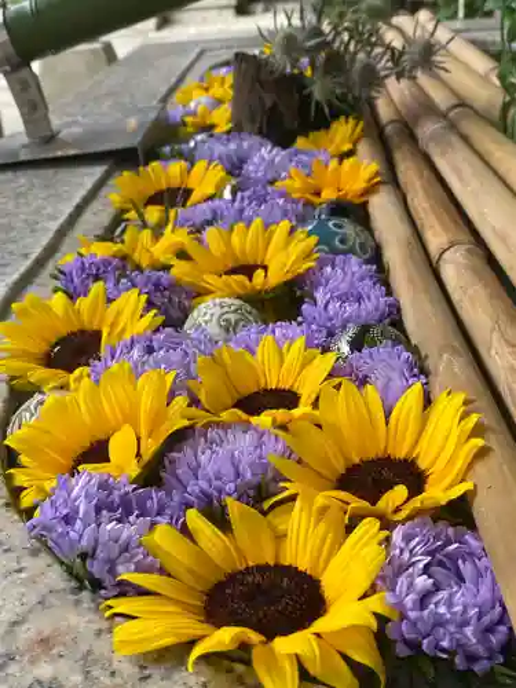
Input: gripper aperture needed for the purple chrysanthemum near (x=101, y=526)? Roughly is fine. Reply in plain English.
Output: It measures about 3 inches.
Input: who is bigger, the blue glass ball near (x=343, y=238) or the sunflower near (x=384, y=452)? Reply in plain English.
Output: Probably the sunflower.
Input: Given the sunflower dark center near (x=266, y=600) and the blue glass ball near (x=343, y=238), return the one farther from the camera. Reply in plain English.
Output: The blue glass ball sits farther back.
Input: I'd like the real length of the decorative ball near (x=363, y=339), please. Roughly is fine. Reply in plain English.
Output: I'd guess 2 inches.
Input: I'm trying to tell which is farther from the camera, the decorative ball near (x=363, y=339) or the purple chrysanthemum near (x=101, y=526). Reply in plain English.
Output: The decorative ball is further away.
